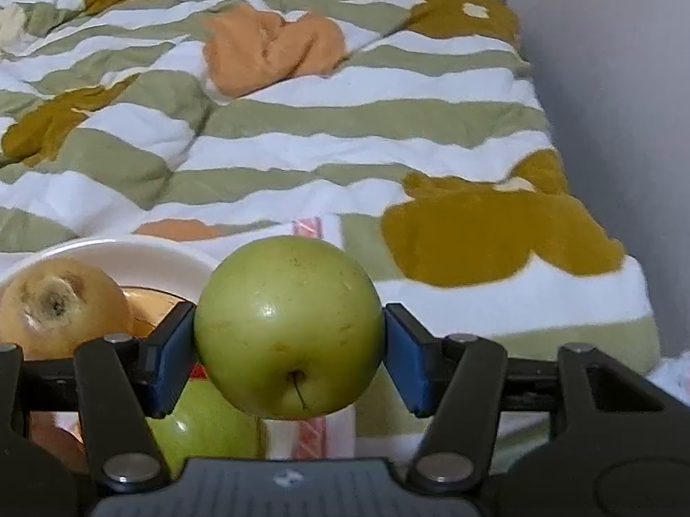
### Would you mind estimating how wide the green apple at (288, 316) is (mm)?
It measures about 47 mm.

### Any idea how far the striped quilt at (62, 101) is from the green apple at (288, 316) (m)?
roughly 0.718 m

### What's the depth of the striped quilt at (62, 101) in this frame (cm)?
The camera is 73.8 cm from the striped quilt at (62, 101).

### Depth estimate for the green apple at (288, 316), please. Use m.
0.120 m or so.

